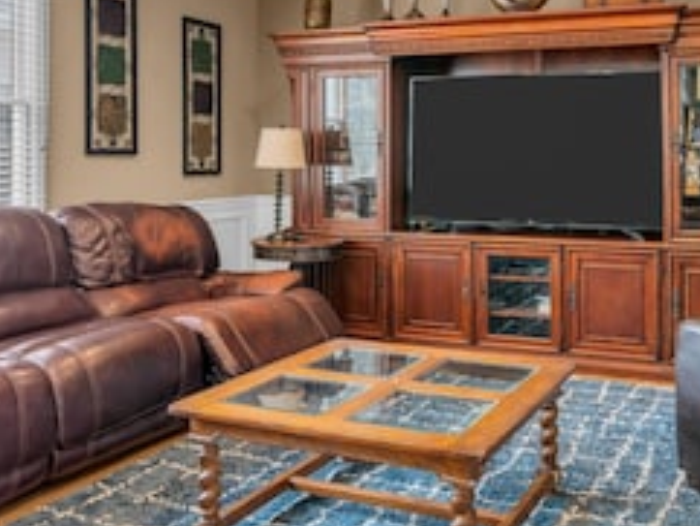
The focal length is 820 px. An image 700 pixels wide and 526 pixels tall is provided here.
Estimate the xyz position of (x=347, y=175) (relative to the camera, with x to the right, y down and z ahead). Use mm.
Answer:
(0, -566, 5164)

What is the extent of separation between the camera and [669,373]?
13.8 ft

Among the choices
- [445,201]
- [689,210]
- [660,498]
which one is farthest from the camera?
[445,201]

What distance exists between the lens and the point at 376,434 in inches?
88.1

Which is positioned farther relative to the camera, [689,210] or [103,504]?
[689,210]

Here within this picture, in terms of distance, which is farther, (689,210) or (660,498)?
(689,210)

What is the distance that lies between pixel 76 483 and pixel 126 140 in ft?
7.44

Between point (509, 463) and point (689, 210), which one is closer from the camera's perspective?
point (509, 463)

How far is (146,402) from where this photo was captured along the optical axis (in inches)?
128

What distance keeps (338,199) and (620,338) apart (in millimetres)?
1921

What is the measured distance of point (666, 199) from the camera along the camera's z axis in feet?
13.8

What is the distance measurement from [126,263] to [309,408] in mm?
1824

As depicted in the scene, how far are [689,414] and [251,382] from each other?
1.45m

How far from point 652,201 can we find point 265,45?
9.77 ft

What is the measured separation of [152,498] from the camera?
9.54ft

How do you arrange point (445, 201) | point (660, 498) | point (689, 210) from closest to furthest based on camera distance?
point (660, 498), point (689, 210), point (445, 201)

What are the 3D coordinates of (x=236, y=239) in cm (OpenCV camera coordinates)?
(-75, -19, 576)

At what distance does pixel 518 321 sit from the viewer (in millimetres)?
4664

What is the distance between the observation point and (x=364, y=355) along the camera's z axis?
3.10 m

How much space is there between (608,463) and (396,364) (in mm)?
872

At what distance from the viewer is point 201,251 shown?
14.4ft

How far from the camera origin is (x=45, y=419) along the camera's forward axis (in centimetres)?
289

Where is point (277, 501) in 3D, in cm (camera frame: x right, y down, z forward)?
(-22, 76, 283)
